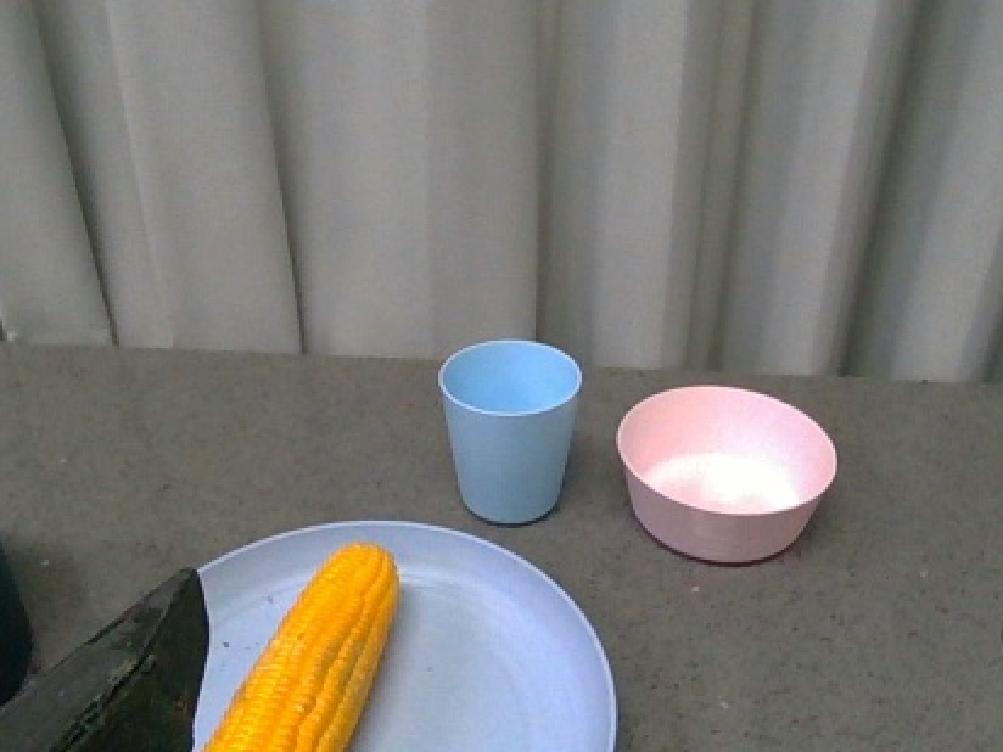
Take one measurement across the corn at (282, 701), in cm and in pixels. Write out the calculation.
Real span ≈ 4.7 cm
Opposite edges: (244, 682), (351, 735)
Span in pixels = √((351 − 244)² + (735 − 682)²) = 119 px
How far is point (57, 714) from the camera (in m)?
0.077
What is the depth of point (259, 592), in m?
0.483
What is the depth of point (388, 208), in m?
0.653
